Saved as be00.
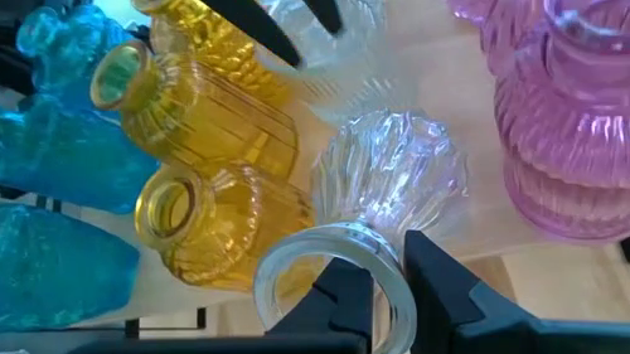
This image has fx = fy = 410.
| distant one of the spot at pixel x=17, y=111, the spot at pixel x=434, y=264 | the spot at pixel x=17, y=111 |
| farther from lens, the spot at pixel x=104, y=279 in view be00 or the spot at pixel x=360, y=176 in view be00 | the spot at pixel x=104, y=279 in view be00 |
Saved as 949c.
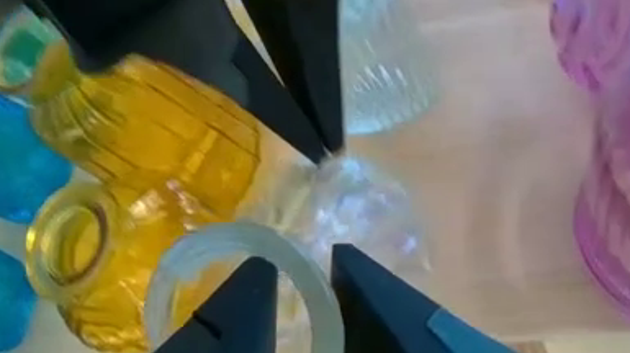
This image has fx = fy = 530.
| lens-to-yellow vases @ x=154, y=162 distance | 16.2cm |
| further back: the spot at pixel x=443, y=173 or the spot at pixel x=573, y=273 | the spot at pixel x=443, y=173 |
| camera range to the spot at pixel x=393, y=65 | 21.3cm |
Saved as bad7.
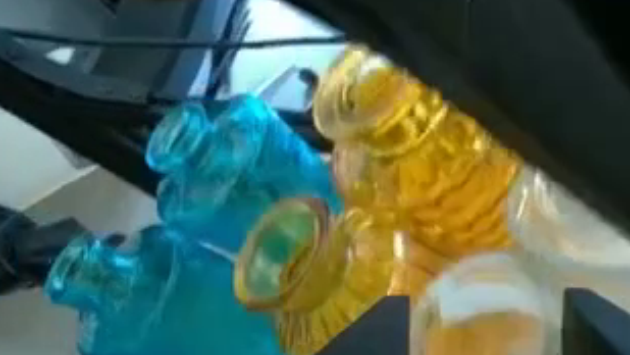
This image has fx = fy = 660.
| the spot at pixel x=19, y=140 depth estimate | 292.3cm |
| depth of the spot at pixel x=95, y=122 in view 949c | 15.9cm |
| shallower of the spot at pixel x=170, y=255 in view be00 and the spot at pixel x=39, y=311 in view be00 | the spot at pixel x=170, y=255 in view be00 |
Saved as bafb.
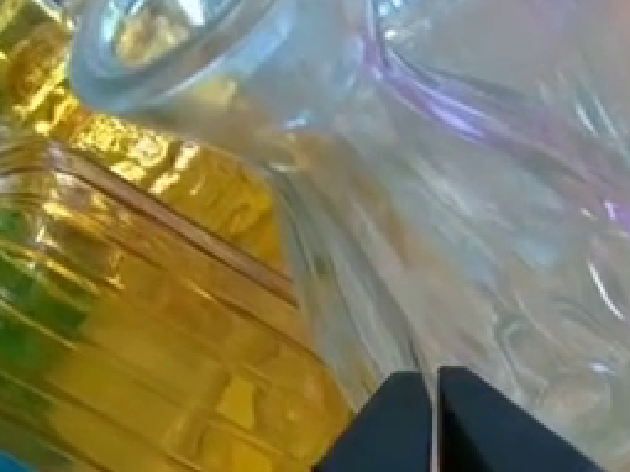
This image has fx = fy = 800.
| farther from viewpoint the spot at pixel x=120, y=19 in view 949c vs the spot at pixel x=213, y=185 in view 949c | the spot at pixel x=213, y=185 in view 949c |
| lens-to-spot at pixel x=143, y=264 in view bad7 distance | 27.7cm |
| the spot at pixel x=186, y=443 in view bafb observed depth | 16.2cm |
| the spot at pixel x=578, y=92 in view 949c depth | 21.5cm |
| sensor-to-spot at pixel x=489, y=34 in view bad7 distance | 5.9cm |
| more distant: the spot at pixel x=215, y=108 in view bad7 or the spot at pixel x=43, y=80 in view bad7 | the spot at pixel x=43, y=80 in view bad7 |
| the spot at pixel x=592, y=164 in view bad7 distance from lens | 6.4cm |
